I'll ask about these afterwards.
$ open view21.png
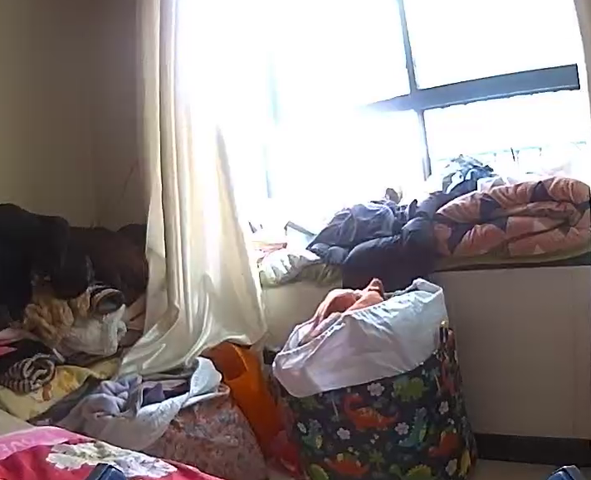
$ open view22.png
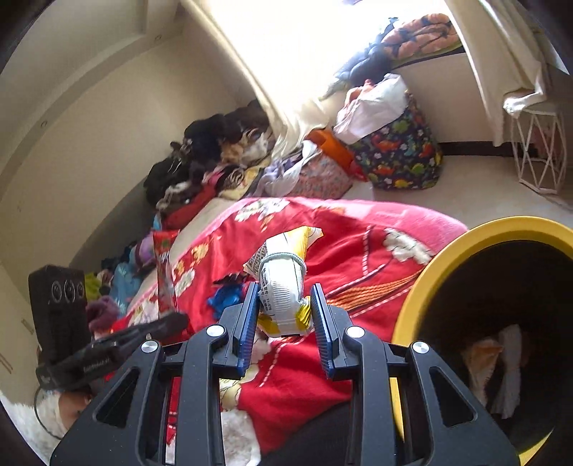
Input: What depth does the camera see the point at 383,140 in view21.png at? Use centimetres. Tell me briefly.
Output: That's 249 centimetres.
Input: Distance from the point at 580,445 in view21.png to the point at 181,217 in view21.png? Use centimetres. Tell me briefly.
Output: Close to 162 centimetres.
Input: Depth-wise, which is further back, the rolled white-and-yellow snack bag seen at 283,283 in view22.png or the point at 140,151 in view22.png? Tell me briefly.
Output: The point at 140,151 in view22.png is farther.
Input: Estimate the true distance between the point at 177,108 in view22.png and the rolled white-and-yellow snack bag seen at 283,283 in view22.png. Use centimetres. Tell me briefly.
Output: ~283 centimetres
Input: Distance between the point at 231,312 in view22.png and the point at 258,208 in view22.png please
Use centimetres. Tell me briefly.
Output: My estimate is 66 centimetres.
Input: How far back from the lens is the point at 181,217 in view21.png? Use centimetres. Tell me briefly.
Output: Somewhere near 195 centimetres.
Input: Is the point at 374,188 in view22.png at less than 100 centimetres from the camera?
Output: No
